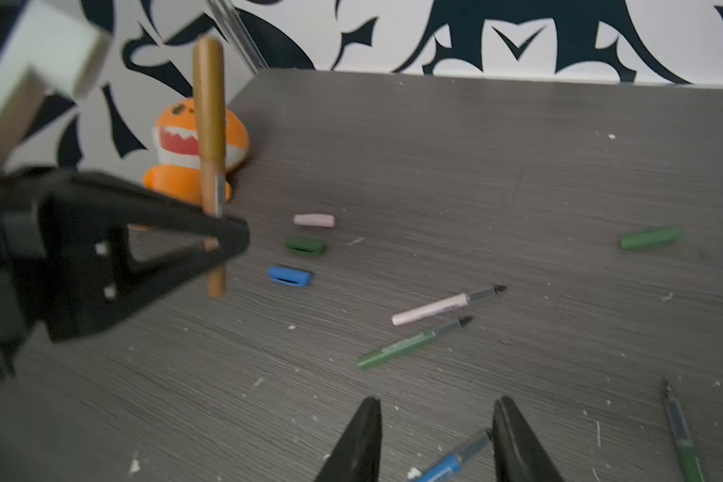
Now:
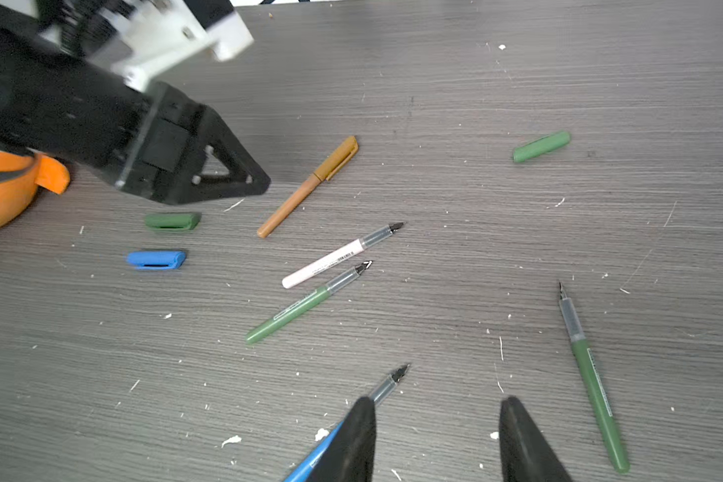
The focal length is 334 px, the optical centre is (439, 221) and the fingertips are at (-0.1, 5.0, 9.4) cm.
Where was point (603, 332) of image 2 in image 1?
[714, 445]
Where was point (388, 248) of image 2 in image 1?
[490, 308]
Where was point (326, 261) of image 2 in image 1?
[432, 308]
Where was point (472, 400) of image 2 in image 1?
[565, 480]
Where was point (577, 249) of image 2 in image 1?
[685, 349]
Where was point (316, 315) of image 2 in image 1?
[418, 356]
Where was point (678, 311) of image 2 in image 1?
out of view
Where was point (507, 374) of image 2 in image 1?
[604, 463]
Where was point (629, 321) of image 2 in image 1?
out of view
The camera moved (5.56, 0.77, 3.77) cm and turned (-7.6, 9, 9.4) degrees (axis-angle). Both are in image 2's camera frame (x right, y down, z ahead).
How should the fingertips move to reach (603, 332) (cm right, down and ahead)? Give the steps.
Match in image 1: (714, 445)
Lens distortion: small
Corrected for the turn = (714, 445) rotated by (7.6, -9, -9.4) degrees = (645, 332)
Shift in x = 645 - 603 = 42 px
Pixels from centre = 645 - 439 = 206 px
Depth = (focal length * move right - pixels from centre * move ahead) / shift = (334 * 5.56 - 206 * 3.77) / 42 = (1857.04 - 776.62) / 42 = 1080.42 / 42 = 25.7 cm
Right of the camera ≈ 12.7 cm
Down from the camera ≈ 8.0 cm
Offset = (right, down, depth) - fingertips = (12.7, 8.0, 25.7) - (-0.1, 5.0, 9.4) = (12.8, 3.0, 16.3) cm
Between the fingers? no
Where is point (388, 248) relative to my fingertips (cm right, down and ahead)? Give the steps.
Match in image 1: (490, 308)
Lens distortion: small
Corrected for the turn = (490, 308) rotated by (7.6, -9, -9.4) degrees = (446, 256)
Shift in x = 446 - 388 = 58 px
Pixels from centre = 446 - 439 = 7 px
Depth = (focal length * move right - pixels from centre * move ahead) / shift = (334 * 5.56 - 7 * 3.77) / 58 = (1857.04 - 26.39) / 58 = 1830.65 / 58 = 31.6 cm
Right of the camera ≈ -4.8 cm
Down from the camera ≈ 2.4 cm
Offset = (right, down, depth) - fingertips = (-4.8, 2.4, 31.6) - (-0.1, 5.0, 9.4) = (-4.7, -2.6, 22.2) cm
Between the fingers? no
